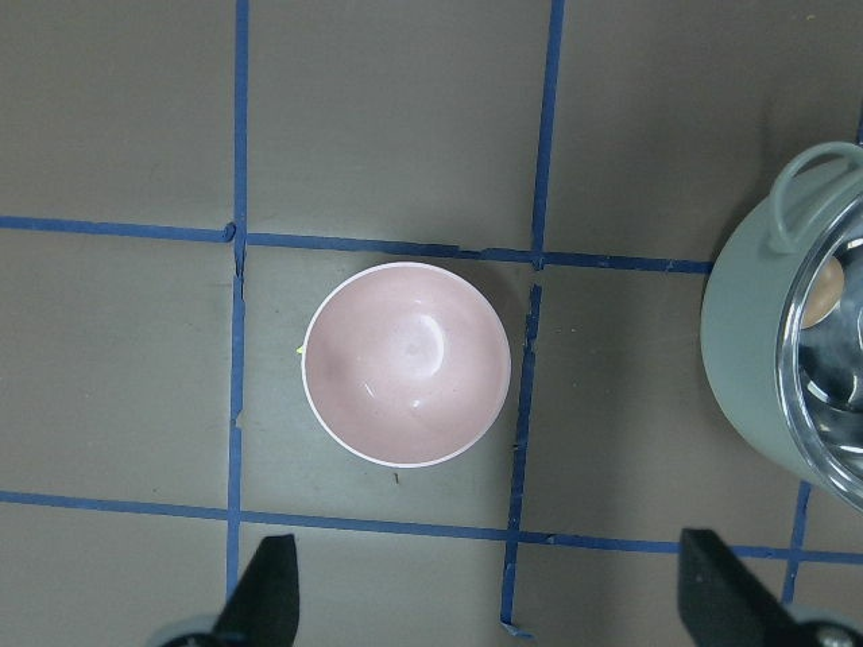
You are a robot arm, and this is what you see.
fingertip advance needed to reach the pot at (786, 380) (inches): 8.5
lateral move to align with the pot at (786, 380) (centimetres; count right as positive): 19.6
